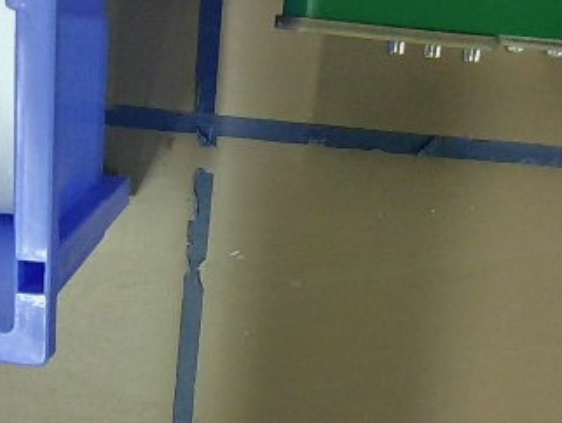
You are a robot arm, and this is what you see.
From where the camera stands, is the spot at <178, 35> or the spot at <54, 228> closer?
The spot at <54, 228>
How far is the spot at <534, 2> from where the picture was taken (inches)?
11.4 in
Looking at this photo, what's the depth of the spot at <287, 378> (inches)?
15.8 in
Which is closer: the spot at <259, 369>, the spot at <2, 65>?
The spot at <2, 65>
Determine the distance from the spot at <178, 35> to the spot at <287, 378>. (in inches)
6.8 in
